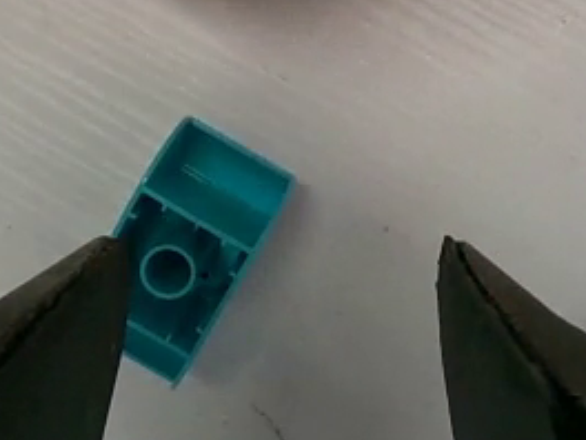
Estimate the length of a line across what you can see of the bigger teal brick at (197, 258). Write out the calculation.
True size ≈ 3.2 cm
Opposite edges: (122, 214), (239, 283)
Size in the image = sqrt((239 - 122)^2 + (283 - 214)^2) = 136 px
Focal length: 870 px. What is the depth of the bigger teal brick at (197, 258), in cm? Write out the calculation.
Depth = focal length * true size / size in the image = 870 * 3.2 / 136 = 20.5 cm
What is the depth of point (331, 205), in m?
0.243
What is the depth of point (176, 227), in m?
0.205
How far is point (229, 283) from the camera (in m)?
0.206
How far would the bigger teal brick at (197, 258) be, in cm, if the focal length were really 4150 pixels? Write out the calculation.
Depth = focal length * true size / size in the image = 4150 * 3.2 / 136 = 97.6 cm
